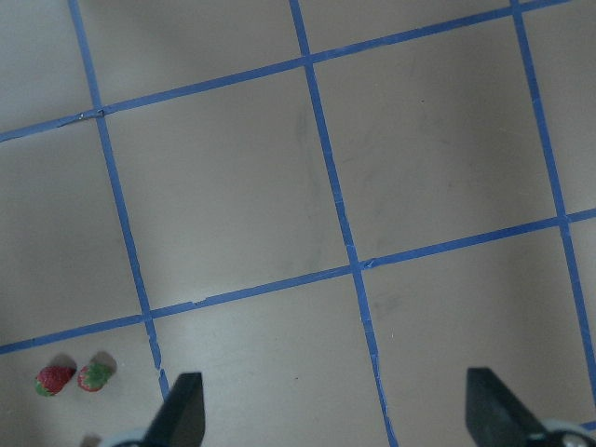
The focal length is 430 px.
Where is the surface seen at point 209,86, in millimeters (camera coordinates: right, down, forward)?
(-101, -155, 483)

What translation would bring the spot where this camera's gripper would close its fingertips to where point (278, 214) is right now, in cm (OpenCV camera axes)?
(-3.5, -6.9, 32.8)

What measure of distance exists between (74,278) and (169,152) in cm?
18.3

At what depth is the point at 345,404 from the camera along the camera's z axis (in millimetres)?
495

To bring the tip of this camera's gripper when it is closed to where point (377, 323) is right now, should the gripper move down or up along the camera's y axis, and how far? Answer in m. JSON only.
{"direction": "down", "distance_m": 0.054}

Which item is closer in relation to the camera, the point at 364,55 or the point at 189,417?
the point at 189,417

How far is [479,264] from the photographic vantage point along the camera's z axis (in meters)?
0.486

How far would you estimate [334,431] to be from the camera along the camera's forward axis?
497 millimetres

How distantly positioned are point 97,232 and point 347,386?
336 millimetres

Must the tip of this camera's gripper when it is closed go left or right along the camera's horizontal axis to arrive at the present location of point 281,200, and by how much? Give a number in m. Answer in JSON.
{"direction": "left", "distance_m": 0.032}

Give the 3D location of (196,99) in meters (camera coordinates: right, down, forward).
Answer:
(-0.115, -0.141, 0.484)

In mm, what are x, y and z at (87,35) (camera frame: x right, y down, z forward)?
(-238, -213, 484)

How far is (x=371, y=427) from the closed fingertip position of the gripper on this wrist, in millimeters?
385

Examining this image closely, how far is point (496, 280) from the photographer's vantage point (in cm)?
48.6

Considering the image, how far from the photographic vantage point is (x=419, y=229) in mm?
485

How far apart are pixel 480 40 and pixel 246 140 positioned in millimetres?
281

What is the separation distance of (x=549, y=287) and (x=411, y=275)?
0.156 meters

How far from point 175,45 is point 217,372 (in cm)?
37.3

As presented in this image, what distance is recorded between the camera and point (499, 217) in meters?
0.483

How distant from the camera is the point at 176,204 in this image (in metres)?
0.490

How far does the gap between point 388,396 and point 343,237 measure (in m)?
0.189

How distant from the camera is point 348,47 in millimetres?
478

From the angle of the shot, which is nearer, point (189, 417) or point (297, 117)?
point (189, 417)

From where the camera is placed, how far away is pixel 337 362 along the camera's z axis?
49.4 cm
